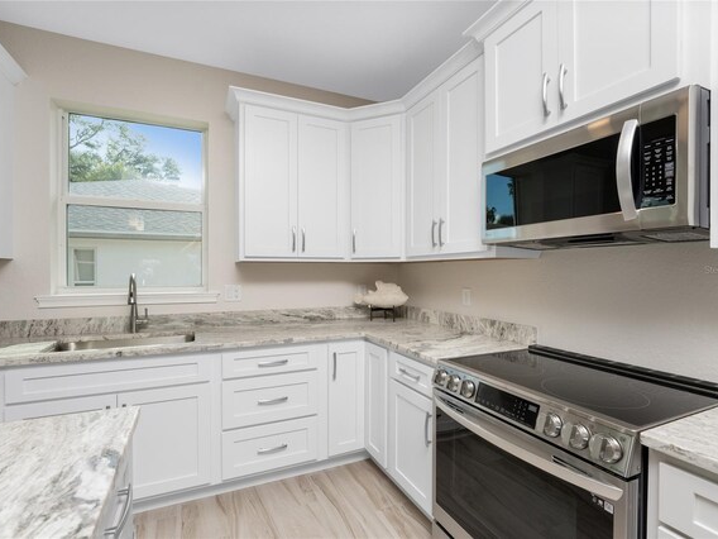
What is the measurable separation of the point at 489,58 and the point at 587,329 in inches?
52.1

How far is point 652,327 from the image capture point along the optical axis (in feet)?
5.00

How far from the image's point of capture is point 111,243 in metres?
2.48

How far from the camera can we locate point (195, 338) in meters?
2.33

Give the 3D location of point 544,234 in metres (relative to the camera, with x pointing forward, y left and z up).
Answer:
(1.49, -0.72, 0.14)

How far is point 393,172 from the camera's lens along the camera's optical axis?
8.49ft

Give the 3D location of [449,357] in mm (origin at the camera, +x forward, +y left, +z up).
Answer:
(1777, -422, -413)

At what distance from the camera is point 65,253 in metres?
2.36

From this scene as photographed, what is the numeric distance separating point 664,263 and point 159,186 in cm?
291

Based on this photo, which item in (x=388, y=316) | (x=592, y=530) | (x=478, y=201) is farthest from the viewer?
(x=388, y=316)

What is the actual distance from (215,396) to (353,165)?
178 centimetres

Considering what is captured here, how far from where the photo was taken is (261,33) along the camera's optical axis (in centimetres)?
227

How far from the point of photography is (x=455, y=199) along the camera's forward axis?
2.08 m

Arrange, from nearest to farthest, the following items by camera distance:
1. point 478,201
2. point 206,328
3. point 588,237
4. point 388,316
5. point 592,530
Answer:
point 592,530, point 588,237, point 478,201, point 206,328, point 388,316

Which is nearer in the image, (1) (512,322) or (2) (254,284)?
(1) (512,322)

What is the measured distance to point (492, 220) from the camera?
1744mm

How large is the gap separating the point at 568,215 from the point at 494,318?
1.01m

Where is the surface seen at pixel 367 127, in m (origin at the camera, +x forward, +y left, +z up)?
(2.66, -0.05, 1.01)

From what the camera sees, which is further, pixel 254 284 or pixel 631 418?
pixel 254 284

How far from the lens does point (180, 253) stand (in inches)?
105

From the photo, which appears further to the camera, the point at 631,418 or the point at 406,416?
the point at 406,416

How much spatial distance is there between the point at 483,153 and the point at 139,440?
88.8 inches

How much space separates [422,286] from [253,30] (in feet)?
6.79
